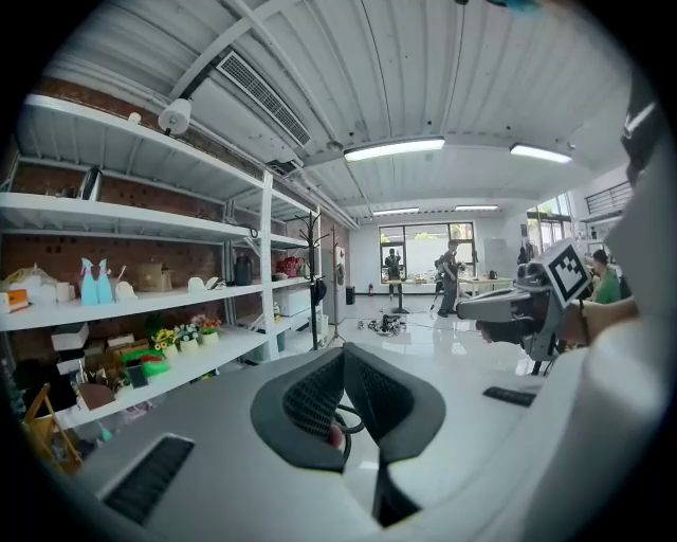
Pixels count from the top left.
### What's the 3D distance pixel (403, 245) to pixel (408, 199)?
209 cm

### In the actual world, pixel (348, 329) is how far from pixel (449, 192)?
387 cm

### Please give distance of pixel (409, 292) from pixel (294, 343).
464 cm

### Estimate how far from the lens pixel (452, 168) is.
233 cm

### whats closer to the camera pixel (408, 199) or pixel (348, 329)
pixel (348, 329)

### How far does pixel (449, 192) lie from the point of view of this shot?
318 cm

